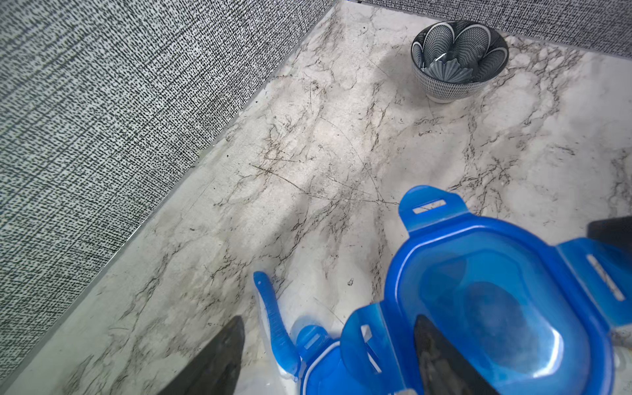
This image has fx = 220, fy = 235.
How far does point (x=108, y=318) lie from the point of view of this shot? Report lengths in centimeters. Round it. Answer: 26 centimeters.
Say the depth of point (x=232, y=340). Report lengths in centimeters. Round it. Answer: 8 centimeters.
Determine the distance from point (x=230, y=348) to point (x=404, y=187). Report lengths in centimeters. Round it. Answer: 24 centimeters.
